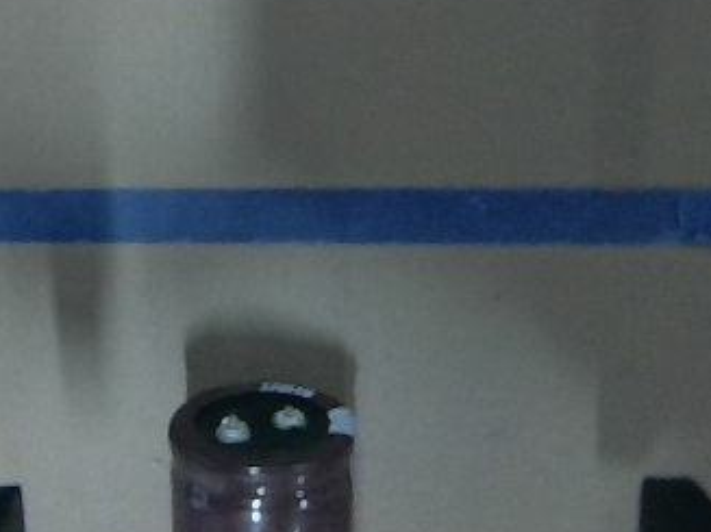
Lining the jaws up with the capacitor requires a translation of 10 millimeters left and 11 millimeters up.
